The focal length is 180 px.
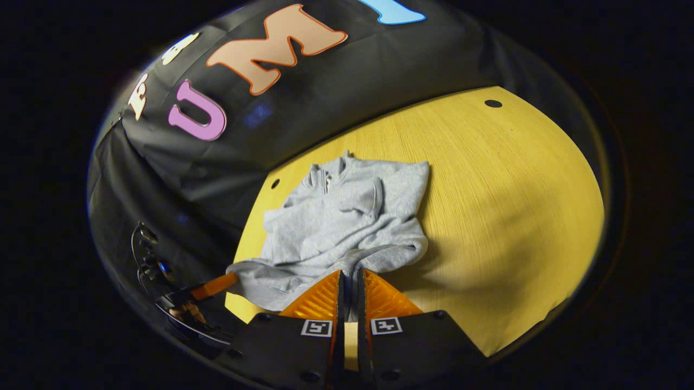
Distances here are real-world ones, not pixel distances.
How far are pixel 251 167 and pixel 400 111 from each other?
63.2 centimetres

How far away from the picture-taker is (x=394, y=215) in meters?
0.251

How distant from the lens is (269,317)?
0.201 feet

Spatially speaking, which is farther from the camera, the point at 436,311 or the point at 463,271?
the point at 463,271

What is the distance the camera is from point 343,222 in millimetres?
292

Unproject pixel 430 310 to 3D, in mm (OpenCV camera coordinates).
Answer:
(114, 172, 171)

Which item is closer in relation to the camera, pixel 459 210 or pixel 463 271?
pixel 463 271

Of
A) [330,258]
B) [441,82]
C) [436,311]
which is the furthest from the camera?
[441,82]

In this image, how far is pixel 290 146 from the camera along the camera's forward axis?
57.6 centimetres

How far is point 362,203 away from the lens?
276 mm

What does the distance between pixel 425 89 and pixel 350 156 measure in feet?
1.082

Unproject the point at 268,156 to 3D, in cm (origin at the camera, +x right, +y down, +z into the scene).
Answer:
(-30.8, -19.1, 60.9)

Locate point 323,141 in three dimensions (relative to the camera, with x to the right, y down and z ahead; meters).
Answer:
(-0.085, -0.241, 0.597)

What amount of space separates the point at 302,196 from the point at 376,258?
1.082 ft

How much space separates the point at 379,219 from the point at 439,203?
0.358 feet

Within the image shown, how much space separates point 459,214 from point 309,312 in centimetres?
25.4

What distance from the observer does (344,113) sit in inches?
18.04

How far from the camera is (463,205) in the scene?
23.6 cm

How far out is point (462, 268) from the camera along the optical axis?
18.5cm

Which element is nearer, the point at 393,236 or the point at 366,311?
the point at 366,311

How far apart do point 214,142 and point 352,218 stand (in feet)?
2.045

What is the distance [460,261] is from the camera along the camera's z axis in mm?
192

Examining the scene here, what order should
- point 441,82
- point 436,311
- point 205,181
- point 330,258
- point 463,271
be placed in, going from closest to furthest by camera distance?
point 436,311 < point 463,271 < point 330,258 < point 441,82 < point 205,181
